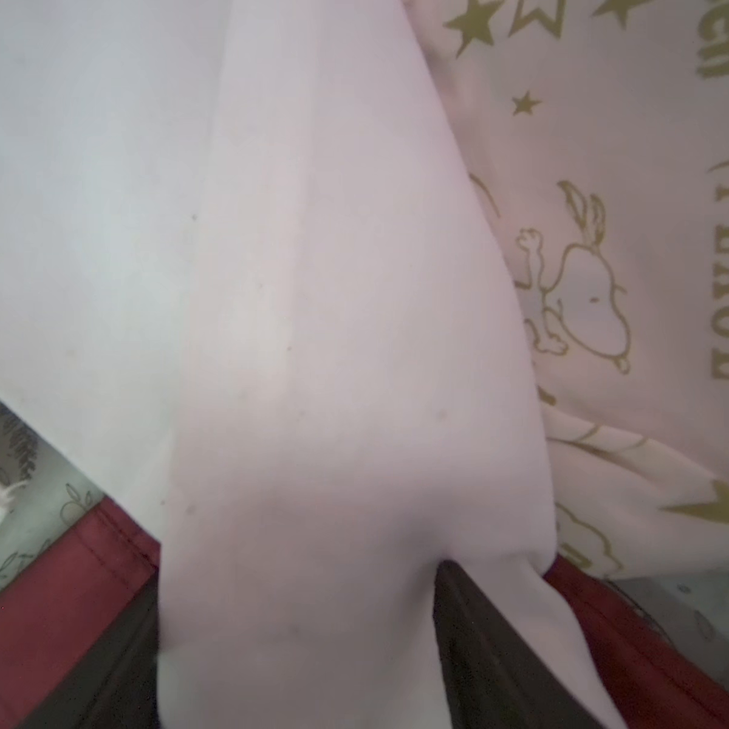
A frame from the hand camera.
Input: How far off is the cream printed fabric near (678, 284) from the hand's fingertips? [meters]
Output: 0.117
